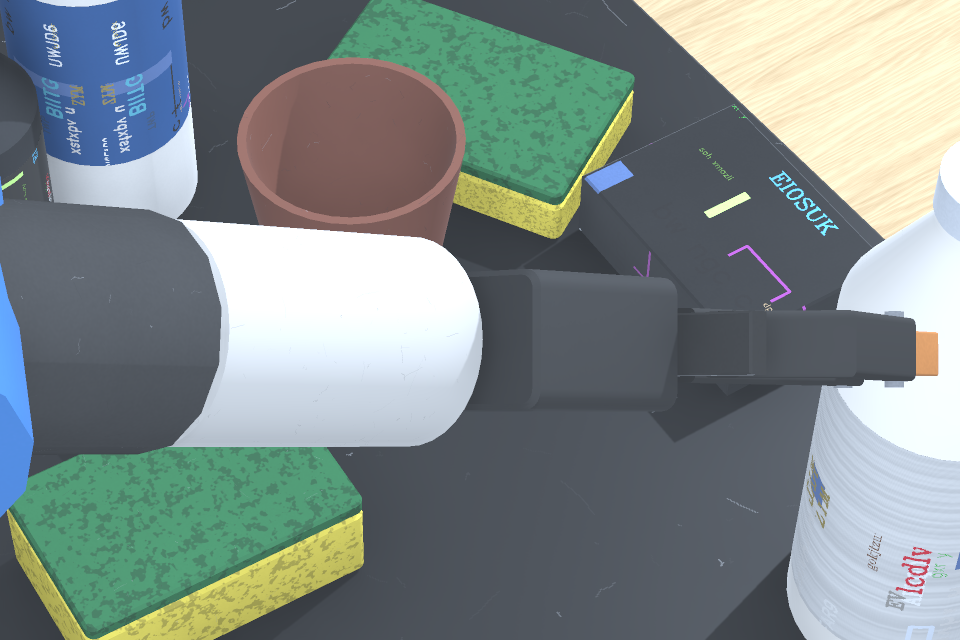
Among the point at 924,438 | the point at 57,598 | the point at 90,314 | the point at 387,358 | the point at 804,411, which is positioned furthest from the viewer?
the point at 804,411

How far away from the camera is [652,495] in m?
0.888

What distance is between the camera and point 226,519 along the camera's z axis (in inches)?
32.83

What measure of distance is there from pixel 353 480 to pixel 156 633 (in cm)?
9.5

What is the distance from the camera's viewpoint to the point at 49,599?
33.15 inches

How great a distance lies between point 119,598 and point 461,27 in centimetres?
27.9

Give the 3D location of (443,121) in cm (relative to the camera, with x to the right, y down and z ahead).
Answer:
(-1.2, -6.6, 89.8)

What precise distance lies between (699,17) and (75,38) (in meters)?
1.134

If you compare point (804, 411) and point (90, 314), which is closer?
point (90, 314)

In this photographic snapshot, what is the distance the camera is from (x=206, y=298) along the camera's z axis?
1.714ft

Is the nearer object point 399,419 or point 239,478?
point 399,419

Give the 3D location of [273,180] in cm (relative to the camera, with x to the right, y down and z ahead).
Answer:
(-7.0, -4.7, 91.4)

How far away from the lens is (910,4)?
6.484 ft

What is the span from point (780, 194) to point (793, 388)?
6.9 cm

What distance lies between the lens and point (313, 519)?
2.737ft

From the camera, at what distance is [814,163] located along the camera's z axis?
6.148ft

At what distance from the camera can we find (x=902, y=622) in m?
0.816
